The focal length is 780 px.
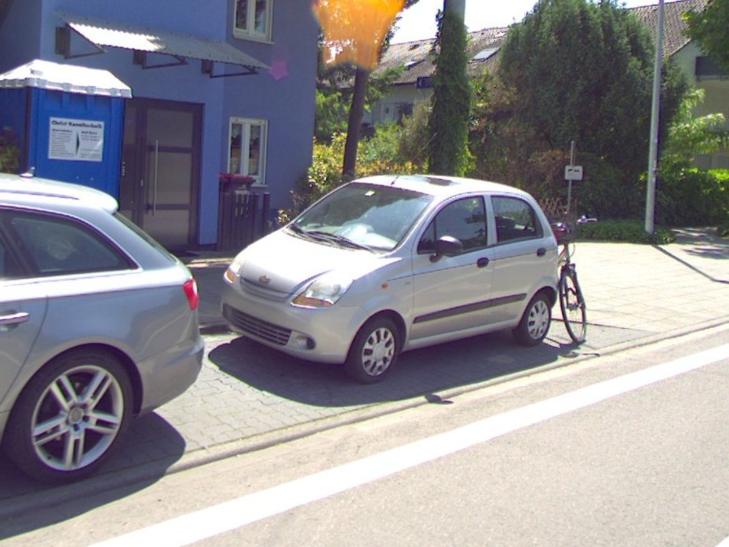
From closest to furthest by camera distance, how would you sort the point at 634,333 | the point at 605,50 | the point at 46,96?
the point at 46,96
the point at 634,333
the point at 605,50

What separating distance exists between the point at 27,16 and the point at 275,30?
6.39 metres

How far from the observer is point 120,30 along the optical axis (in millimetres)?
9270

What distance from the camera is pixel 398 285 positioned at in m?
6.10

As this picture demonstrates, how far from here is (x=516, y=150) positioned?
2299 cm

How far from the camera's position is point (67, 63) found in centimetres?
783

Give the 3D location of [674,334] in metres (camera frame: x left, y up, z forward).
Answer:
(-3.28, -0.60, 9.11)

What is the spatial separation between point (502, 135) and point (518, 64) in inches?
83.2

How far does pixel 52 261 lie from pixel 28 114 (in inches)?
153

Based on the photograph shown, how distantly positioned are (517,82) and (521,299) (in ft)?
55.1

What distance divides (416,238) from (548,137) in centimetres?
1726

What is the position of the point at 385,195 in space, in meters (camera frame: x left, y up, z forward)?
(-0.17, 0.65, 6.82)

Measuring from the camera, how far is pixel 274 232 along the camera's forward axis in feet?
22.0

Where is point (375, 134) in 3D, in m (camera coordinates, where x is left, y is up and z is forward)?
(-0.34, 4.71, 27.41)

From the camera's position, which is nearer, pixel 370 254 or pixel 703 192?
pixel 370 254

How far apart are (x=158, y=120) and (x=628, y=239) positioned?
1205 cm

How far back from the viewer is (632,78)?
20.9 meters

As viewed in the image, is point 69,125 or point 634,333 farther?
point 634,333

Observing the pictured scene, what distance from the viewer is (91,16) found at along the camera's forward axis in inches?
363

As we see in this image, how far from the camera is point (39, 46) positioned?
8.87 meters

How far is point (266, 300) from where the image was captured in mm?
6021

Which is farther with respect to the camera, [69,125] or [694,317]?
[694,317]

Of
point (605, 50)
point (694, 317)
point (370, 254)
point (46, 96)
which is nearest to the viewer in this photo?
point (370, 254)
